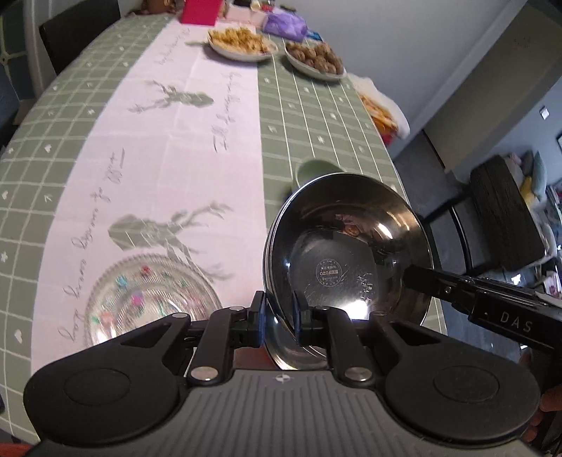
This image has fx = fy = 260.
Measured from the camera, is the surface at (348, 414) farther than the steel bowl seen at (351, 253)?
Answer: no
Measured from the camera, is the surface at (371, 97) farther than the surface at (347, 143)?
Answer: yes
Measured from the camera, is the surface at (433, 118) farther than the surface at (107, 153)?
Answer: yes
